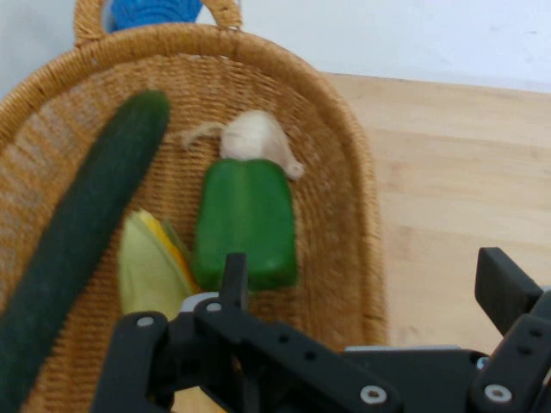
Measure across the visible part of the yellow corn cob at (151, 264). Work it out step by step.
True size ≈ 4.0 cm
Edges: (118, 264), (187, 264)
Size in pixels = 187 − 118 = 69 px
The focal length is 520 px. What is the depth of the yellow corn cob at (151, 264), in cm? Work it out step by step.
Depth = focal length × true size / size in pixels = 520 × 4.0 / 69 = 30.1 cm
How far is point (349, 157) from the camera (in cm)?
30.9
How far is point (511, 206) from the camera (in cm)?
35.4
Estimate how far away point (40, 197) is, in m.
0.360
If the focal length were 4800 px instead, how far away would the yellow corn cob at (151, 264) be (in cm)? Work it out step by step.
Depth = focal length × true size / size in pixels = 4800 × 4.0 / 69 = 278.3 cm
